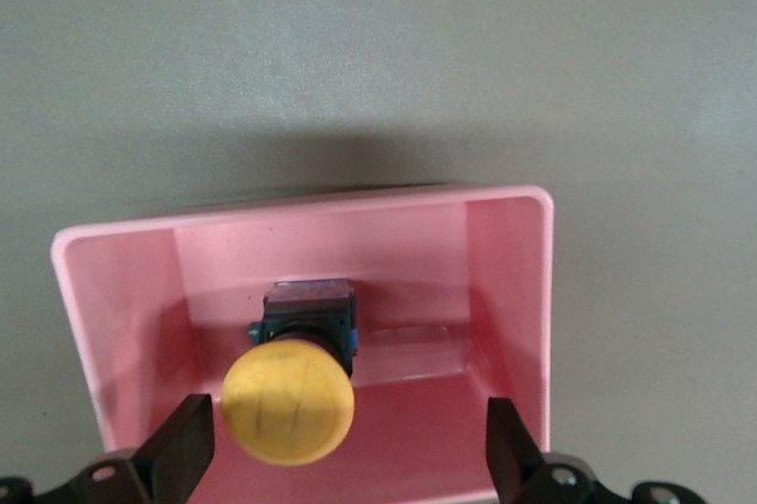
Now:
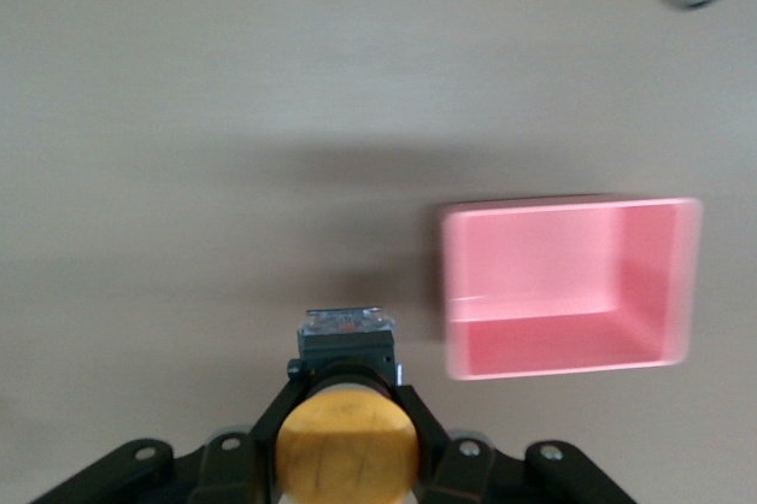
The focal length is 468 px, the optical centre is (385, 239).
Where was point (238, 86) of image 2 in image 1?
out of view
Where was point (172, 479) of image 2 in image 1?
on the gripper
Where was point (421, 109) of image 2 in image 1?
[105, 48]
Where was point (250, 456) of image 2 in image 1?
on the gripper
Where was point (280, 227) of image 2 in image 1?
out of view
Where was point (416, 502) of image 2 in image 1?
on the gripper
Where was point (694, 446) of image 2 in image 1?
out of view
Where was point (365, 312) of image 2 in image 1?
moved
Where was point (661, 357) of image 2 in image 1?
hidden
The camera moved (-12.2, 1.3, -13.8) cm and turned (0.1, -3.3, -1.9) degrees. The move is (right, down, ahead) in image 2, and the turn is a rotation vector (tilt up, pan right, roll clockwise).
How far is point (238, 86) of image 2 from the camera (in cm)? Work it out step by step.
In image 1: out of view, so can't triangulate
Depth by eye ≈ 31.6 cm
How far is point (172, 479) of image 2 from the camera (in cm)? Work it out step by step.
In image 1: it moves with the camera, so can't triangulate
Depth by eye ≈ 10.6 cm
